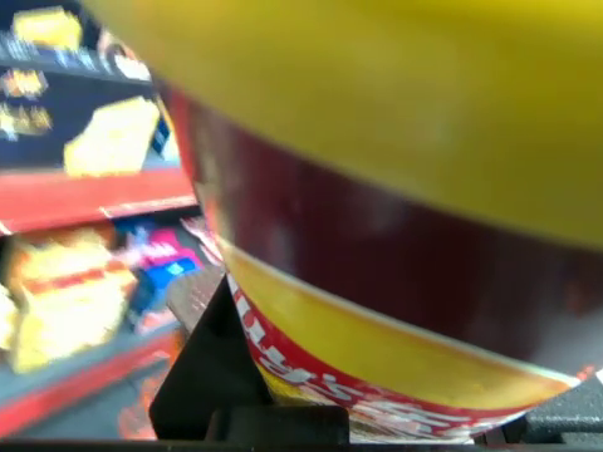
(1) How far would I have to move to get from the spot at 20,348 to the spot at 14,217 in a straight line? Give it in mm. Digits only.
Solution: 379
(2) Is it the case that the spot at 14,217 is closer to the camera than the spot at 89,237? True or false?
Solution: True
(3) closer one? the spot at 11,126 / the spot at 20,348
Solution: spot at 11,126
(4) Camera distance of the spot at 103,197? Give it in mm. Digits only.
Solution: 426
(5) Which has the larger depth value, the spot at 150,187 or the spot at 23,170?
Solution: spot at 150,187
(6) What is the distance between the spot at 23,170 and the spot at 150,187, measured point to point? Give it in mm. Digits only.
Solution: 123
